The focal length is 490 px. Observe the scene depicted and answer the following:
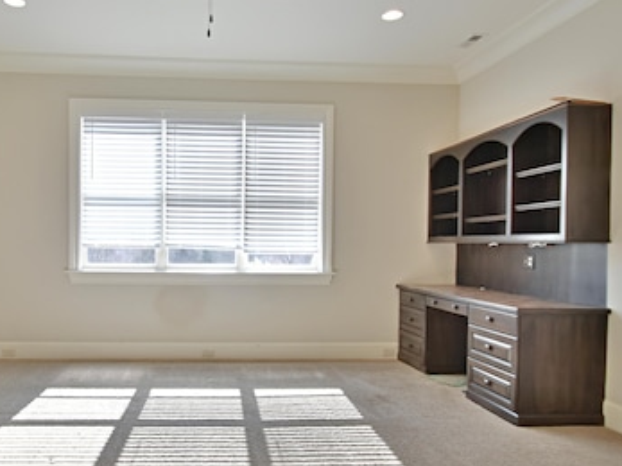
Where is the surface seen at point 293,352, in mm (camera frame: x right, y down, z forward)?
(-220, 1227, 5022)

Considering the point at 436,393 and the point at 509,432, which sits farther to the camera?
the point at 436,393

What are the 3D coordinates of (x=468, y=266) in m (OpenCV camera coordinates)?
(1.50, 0.34, 5.19)

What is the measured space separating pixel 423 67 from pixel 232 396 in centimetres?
375

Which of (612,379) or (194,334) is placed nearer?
(612,379)

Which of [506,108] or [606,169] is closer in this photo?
[606,169]

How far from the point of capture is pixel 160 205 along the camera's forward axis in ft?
15.8

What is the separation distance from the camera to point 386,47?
4.74 m

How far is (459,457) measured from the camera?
2.89 m

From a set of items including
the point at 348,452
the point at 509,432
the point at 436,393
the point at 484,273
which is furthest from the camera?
the point at 484,273

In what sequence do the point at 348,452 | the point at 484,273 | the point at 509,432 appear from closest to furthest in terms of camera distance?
the point at 348,452 < the point at 509,432 < the point at 484,273

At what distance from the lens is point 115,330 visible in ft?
15.3

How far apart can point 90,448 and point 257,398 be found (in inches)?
54.5

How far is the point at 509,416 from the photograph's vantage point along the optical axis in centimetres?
355

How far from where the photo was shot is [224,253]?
497 centimetres

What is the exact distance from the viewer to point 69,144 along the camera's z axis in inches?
182

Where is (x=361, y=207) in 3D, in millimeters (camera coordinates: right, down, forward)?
(468, -258, 5284)

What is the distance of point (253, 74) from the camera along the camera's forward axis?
5.04m

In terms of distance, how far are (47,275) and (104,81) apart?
2.03 m

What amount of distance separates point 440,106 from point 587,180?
2.20 metres

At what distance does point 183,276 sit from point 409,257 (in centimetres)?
236

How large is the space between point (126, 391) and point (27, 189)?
7.65ft

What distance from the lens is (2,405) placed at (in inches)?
125
